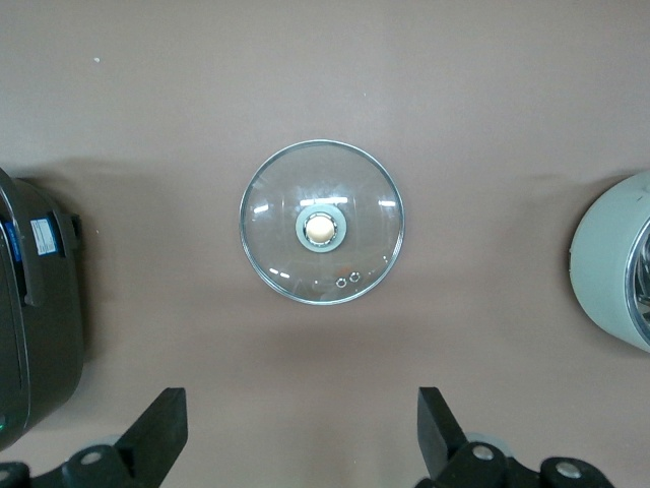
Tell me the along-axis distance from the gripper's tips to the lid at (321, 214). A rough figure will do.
382 mm
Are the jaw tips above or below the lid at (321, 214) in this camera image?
below
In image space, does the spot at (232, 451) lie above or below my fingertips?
below
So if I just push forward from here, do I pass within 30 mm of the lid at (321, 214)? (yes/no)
no
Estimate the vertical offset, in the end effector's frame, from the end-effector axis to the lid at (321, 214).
76 mm up
